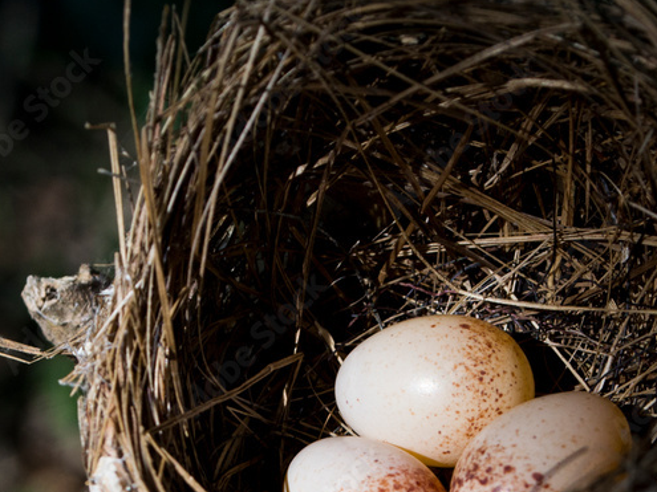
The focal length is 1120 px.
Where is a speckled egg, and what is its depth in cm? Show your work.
Location: (433, 385)
Endpoints: (335, 401), (531, 369)
Apparent size = sqrt((531 - 335)**2 + (401 - 369)**2) = 199 px
Actual size ~ 1.9 cm
Depth = focal length * actual size / apparent size = 1120 * 1.9 / 199 = 10.7 cm
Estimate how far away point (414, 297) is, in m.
0.119
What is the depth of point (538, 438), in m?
0.097
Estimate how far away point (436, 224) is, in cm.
11.5
